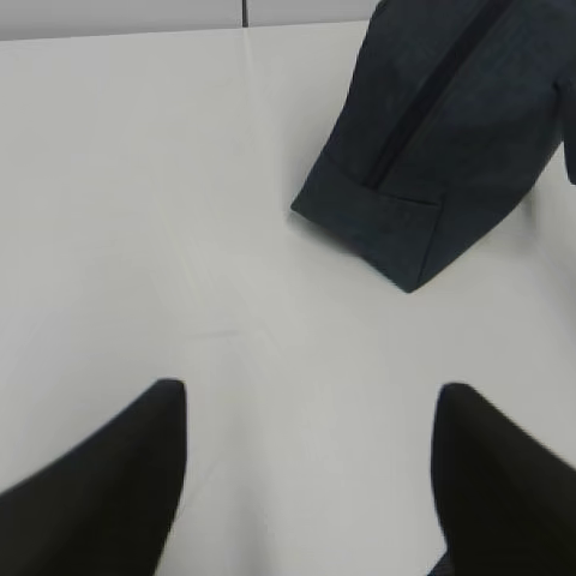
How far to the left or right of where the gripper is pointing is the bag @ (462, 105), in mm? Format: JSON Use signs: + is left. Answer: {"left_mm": -72}
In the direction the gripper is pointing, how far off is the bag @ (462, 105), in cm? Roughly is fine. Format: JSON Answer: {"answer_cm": 19}
